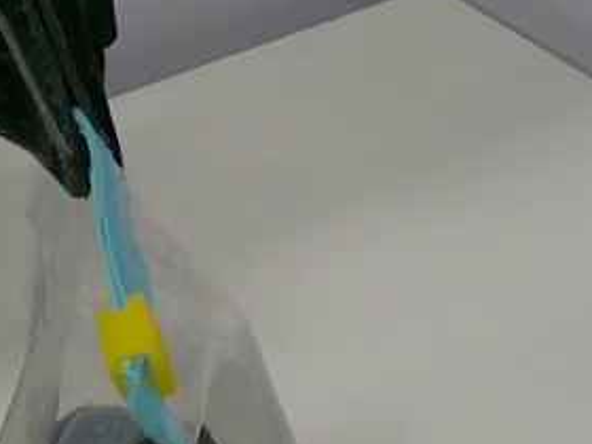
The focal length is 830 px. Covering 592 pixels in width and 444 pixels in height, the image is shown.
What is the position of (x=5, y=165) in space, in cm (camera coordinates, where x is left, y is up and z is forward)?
(27.0, 5.3, 75.6)

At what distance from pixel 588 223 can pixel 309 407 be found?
29.2 cm

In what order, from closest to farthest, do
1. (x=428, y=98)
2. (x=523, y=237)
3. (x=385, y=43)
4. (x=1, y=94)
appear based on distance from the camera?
(x=1, y=94) < (x=523, y=237) < (x=428, y=98) < (x=385, y=43)

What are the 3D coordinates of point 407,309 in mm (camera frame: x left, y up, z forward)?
(-81, -66, 622)

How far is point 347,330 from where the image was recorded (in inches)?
23.87

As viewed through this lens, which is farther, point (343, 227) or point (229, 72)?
point (229, 72)

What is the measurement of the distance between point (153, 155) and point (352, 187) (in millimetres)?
184

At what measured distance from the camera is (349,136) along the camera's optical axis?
787mm

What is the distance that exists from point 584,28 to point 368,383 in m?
0.486

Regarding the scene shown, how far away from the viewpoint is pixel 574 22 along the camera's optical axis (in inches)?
34.92

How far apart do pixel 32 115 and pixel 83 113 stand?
0.023 meters

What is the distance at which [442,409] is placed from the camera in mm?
555

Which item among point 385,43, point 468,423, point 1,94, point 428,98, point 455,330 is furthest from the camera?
point 385,43

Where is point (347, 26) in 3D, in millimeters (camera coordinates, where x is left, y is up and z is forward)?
(-53, 209, 943)

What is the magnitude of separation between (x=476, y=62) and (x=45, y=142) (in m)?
0.734

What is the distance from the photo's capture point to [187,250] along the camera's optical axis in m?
0.668

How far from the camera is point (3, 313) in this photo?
24.25 inches

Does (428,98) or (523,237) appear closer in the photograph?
(523,237)

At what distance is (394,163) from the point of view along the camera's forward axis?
0.756 meters

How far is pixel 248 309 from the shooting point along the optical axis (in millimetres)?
620

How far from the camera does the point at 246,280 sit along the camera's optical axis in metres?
0.644

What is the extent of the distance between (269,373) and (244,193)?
0.201 m
